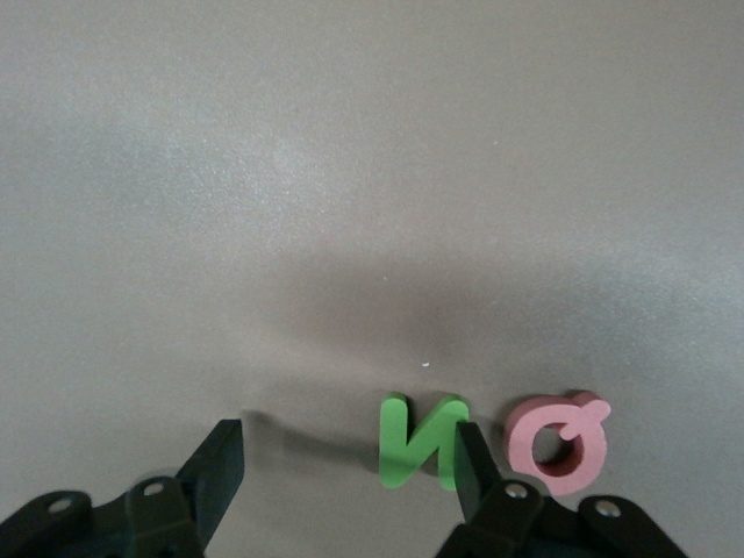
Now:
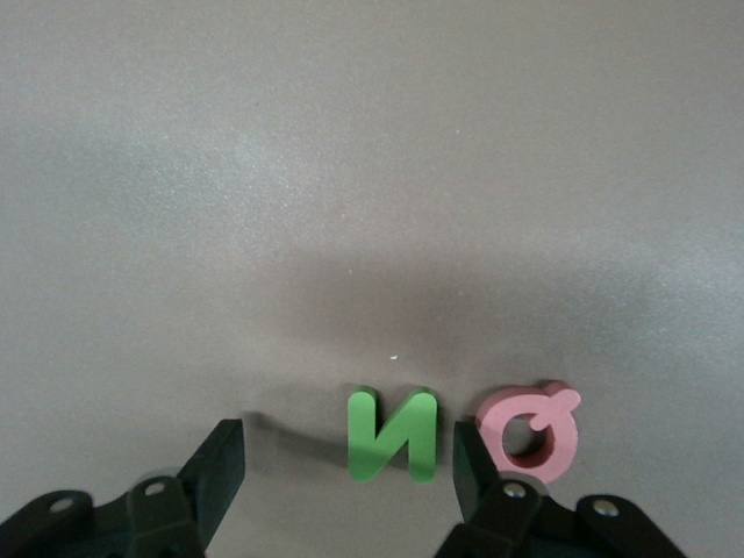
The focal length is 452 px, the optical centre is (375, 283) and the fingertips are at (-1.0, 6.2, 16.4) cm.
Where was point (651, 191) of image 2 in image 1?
[684, 206]
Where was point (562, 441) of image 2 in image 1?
[590, 450]
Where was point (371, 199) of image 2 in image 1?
[407, 207]
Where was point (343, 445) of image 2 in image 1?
[374, 451]
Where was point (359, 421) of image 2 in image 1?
[391, 427]
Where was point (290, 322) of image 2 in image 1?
[323, 327]
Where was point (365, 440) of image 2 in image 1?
[396, 446]
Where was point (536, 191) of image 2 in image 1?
[571, 203]
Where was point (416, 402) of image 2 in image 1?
[448, 410]
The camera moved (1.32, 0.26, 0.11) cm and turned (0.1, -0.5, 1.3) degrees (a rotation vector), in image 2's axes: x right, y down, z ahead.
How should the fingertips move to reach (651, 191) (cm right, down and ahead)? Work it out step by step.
Same point in image 1: (684, 206)
Lens distortion: small
Corrected for the turn = (684, 206) rotated by (-0.1, 0.5, -1.3) degrees = (688, 199)
Shift in x = 688 − 651 = 37 px
Pixels from centre = 688 − 375 = 313 px
Depth = (focal length × move right − pixels from centre × move ahead) / shift = (452 × 1.32 − 313 × 0.11) / 37 = (596.64 − 34.43) / 37 = 562.21 / 37 = 15.2 cm
Right of the camera ≈ 9.4 cm
Down from the camera ≈ -3.2 cm
From the fingertips = (right, down, depth) − fingertips = (9.4, -3.2, 15.2) − (-1.0, 6.2, 16.4) = (10.4, -9.4, -1.2) cm
Between the fingers? no
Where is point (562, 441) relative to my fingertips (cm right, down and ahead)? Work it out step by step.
Same point in image 1: (590, 450)
Lens distortion: small
Corrected for the turn = (590, 450) rotated by (-0.1, 0.5, -1.3) degrees = (599, 447)
Shift in x = 599 − 562 = 37 px
Pixels from centre = 599 − 375 = 224 px
Depth = (focal length × move right − pixels from centre × move ahead) / shift = (452 × 1.32 − 224 × 0.11) / 37 = (596.64 − 24.64) / 37 = 572 / 37 = 15.5 cm
Right of the camera = (x − centre x) × depth / focal length = (562 − 375) × 15.5 / 452 = 6.4 cm
Down from the camera = (y − centre y) × depth / focal length = (441 − 283) × 15.5 / 452 = 5.4 cm
From the fingertips = (right, down, depth) − fingertips = (6.4, 5.4, 15.5) − (-1.0, 6.2, 16.4) = (7.4, -0.8, -0.9) cm
Between the fingers? no
